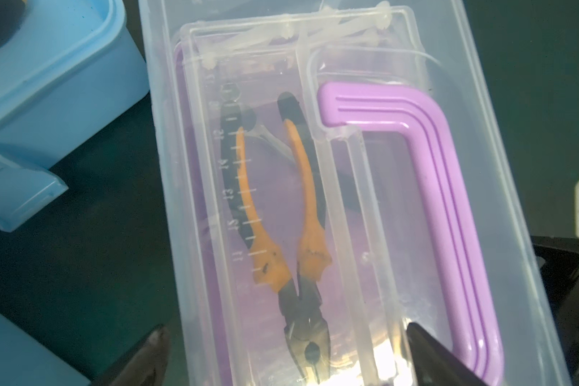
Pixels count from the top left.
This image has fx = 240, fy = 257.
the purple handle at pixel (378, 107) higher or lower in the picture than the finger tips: higher
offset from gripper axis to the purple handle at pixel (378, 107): 4.2 cm right, then 7.6 cm up
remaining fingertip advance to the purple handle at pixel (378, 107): 5.6 cm
